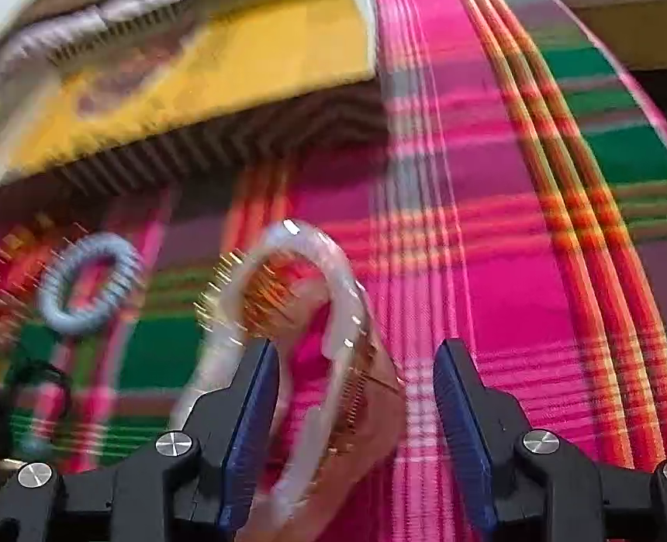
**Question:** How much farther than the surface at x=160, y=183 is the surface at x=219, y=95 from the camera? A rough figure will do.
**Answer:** by 40 mm

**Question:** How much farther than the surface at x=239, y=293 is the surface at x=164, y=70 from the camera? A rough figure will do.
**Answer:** by 187 mm

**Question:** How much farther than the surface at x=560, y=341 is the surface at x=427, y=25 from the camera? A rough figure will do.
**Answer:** by 141 mm

